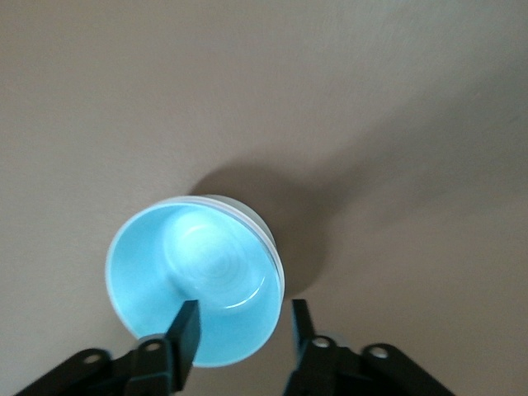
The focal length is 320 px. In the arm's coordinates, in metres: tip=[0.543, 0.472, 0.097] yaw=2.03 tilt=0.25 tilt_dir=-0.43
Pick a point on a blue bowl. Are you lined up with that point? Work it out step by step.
Blue bowl: at (204, 249)
Spot straight below the gripper: (275, 240)
Error right in the picture ≈ -0.050 m
Error up in the picture ≈ 0.000 m
Picture right, in the arm's axes = (cos(yaw), sin(yaw)) = (cos(2.03), sin(2.03)) = (-0.443, 0.896)
Picture up, in the arm's axes = (-sin(yaw), cos(yaw)) = (-0.896, -0.443)
Move = error right · picture right + error up · picture up = -0.050 · (-0.443, 0.896) + 0.000 · (-0.896, -0.443) = (0.022, -0.045) m
Goal = tip + move = (0.543, 0.472) + (0.022, -0.045) = (0.565, 0.427) m
Distance to move = √(0.022² + (-0.045)²) = 0.050 m
Lined up (within 0.02 m)? 0.050 ≥ 0.02, so no
